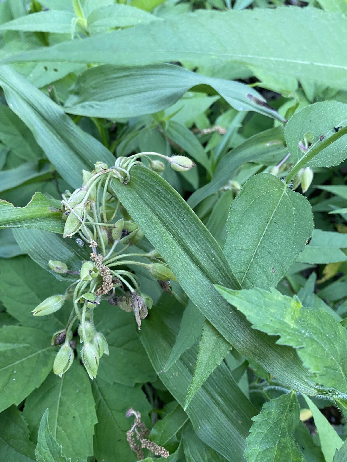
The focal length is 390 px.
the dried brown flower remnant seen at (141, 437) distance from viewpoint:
15.6 cm
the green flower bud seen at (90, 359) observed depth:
12.4 cm
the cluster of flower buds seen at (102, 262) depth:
13.0 cm
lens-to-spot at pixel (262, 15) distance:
9.1 cm
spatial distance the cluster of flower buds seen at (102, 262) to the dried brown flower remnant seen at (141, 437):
7.8 cm
